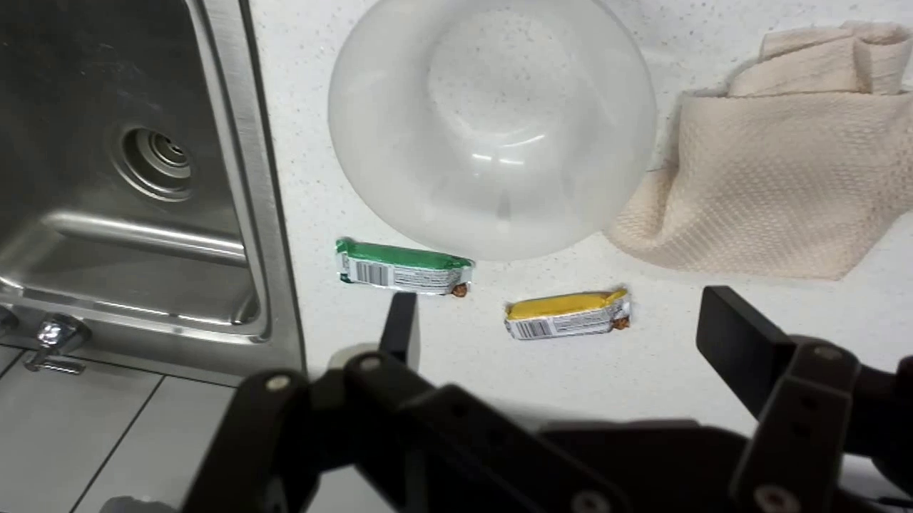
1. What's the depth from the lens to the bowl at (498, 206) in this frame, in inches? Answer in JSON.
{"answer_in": 16.6}
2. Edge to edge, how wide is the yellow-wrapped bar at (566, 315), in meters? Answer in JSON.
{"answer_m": 0.042}
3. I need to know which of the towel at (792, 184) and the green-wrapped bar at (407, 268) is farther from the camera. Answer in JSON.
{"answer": "green-wrapped bar"}
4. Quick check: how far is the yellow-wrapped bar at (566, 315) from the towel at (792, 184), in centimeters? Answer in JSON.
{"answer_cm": 21.4}
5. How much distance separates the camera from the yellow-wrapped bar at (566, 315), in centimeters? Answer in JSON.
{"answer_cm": 50.1}
